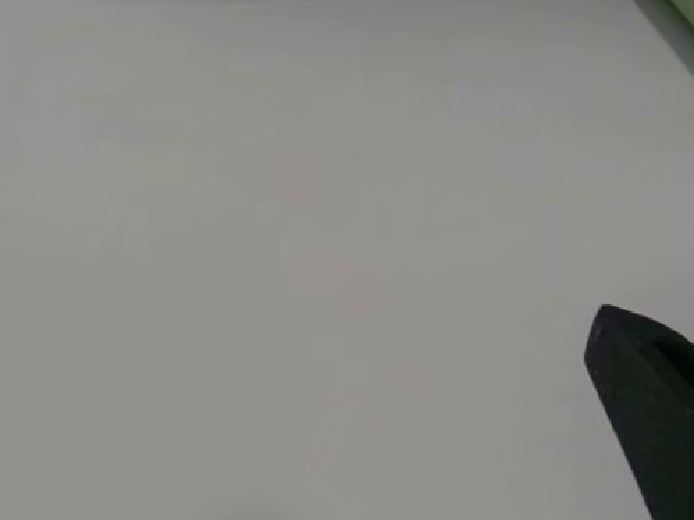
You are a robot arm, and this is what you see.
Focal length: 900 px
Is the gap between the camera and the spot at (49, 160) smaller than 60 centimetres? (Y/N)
Y
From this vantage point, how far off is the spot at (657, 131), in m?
0.345 metres.
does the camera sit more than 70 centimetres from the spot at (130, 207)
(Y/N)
N
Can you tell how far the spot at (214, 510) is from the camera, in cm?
It's about 20.1 centimetres away.
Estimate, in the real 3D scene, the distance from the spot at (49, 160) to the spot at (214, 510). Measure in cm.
It's about 15.8 centimetres.
